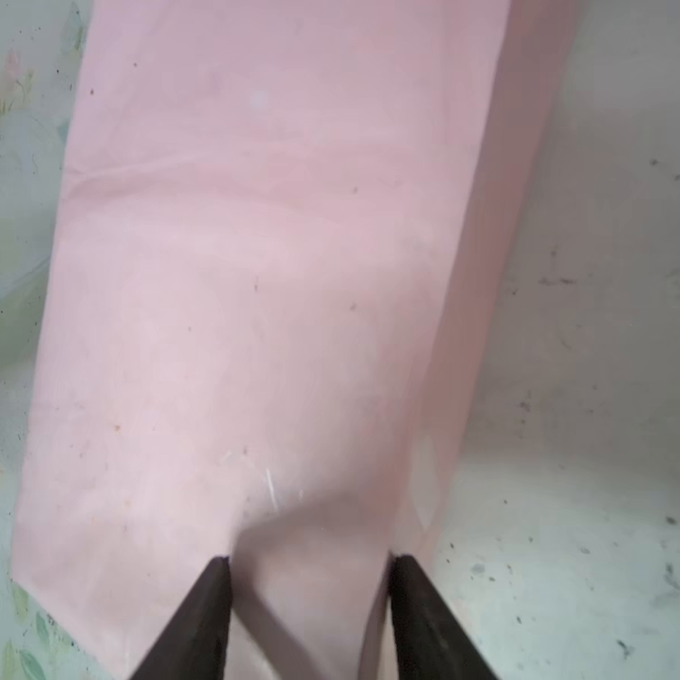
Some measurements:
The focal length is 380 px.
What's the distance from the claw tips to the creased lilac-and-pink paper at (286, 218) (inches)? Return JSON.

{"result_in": 3}

